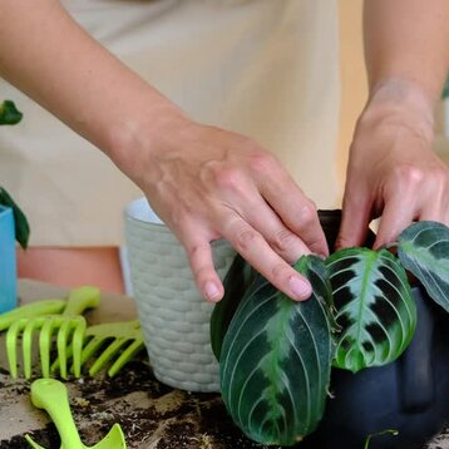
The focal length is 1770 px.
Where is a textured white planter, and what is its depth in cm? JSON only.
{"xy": [171, 301], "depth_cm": 129.2}
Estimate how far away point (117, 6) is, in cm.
171.4
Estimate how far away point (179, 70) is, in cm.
172.9
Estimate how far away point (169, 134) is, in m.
1.240
